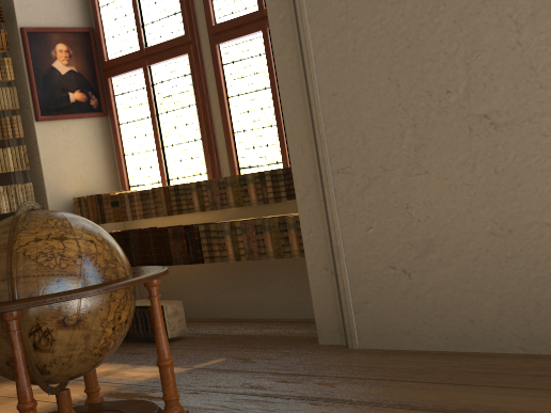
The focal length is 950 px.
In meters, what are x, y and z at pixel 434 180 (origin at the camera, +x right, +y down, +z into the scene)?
(1.07, -0.17, 6.36)

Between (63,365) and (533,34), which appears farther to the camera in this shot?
(533,34)

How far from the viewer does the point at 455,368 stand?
5913mm

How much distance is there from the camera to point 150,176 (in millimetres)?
10510

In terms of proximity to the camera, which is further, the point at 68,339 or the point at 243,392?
the point at 243,392

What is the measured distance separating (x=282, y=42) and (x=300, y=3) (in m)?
0.44

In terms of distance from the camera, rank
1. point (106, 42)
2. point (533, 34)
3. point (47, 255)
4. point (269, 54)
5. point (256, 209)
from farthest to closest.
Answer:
point (106, 42) > point (256, 209) > point (269, 54) > point (533, 34) > point (47, 255)

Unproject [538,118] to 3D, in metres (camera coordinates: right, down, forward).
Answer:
(1.61, -0.54, 5.69)

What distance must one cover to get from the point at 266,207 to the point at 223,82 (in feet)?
4.23

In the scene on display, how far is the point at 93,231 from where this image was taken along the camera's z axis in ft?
16.4

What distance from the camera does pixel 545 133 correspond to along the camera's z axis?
5.66 meters

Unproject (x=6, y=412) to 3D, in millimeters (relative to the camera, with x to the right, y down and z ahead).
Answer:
(-1907, 1474, 7007)

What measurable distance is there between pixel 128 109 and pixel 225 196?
2531mm

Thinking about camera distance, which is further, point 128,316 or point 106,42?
point 106,42

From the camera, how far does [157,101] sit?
10218 millimetres

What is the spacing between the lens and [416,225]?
6523 millimetres

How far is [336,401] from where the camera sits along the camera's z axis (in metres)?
5.61

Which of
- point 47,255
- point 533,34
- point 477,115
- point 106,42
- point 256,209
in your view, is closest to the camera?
point 47,255

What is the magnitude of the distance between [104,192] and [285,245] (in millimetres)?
3445

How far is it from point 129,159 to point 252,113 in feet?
7.12

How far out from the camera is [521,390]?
514 cm

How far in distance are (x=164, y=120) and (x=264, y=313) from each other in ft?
7.70

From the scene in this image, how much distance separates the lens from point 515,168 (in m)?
5.86
